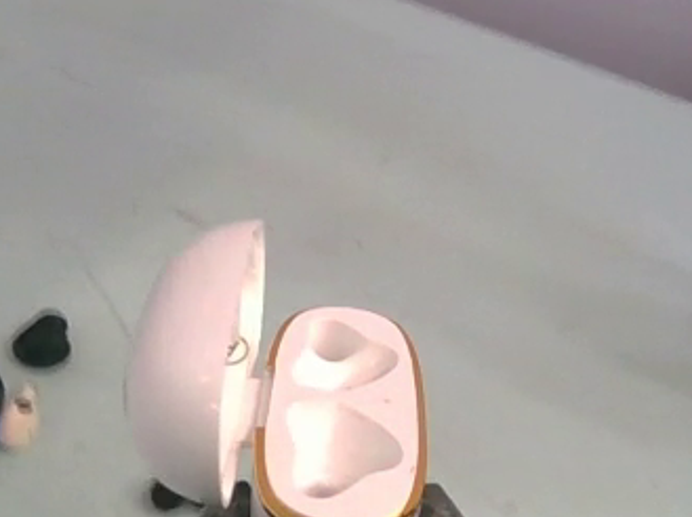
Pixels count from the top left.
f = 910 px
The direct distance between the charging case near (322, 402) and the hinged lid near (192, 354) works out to 1 inch.
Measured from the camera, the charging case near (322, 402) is 5 inches away.
